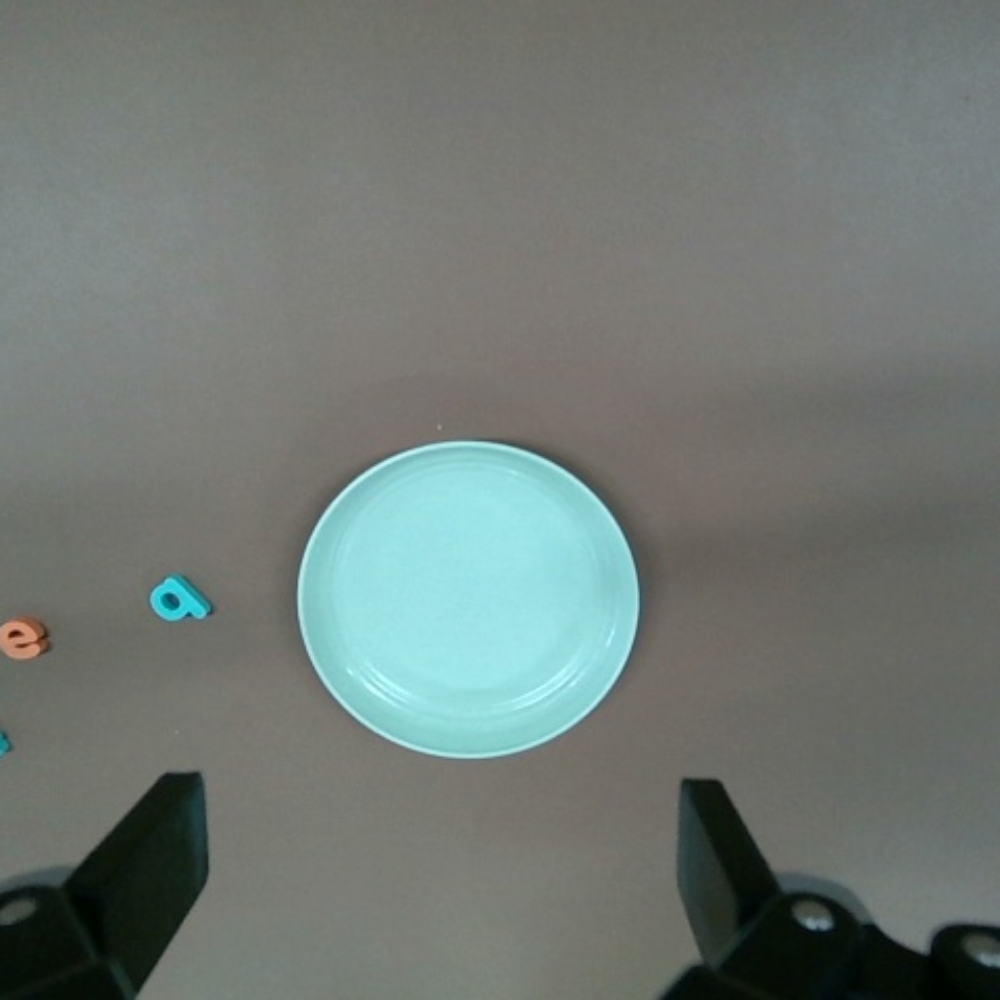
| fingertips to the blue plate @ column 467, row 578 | 324 millimeters |
